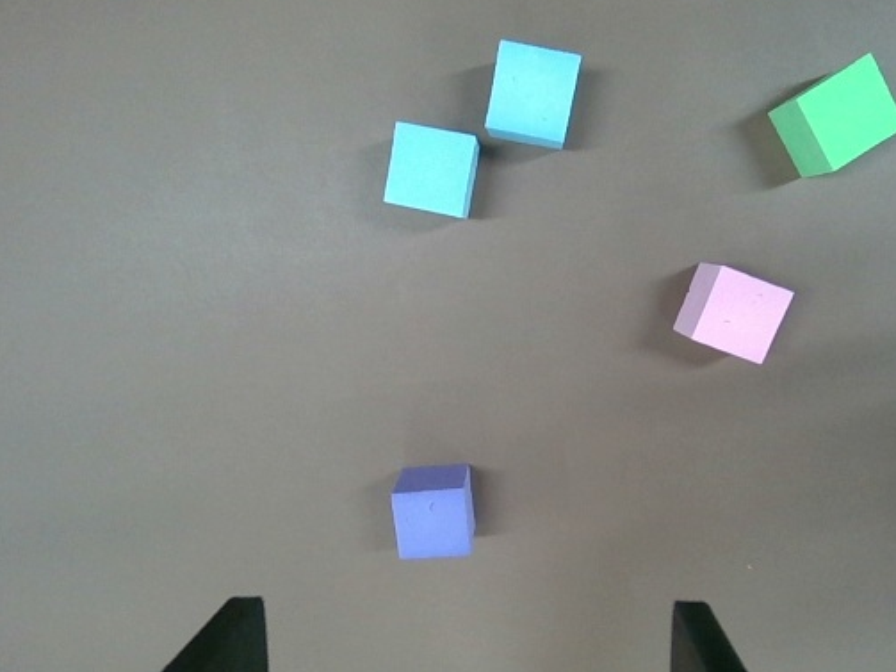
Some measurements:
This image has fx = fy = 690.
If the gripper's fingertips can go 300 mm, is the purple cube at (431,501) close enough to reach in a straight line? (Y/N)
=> N
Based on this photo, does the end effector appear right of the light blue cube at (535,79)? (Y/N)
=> N
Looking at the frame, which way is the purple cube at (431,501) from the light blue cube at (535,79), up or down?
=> down
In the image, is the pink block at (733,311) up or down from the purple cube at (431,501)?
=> up
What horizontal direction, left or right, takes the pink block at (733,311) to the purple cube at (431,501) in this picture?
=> left
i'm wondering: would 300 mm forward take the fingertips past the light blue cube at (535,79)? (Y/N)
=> N
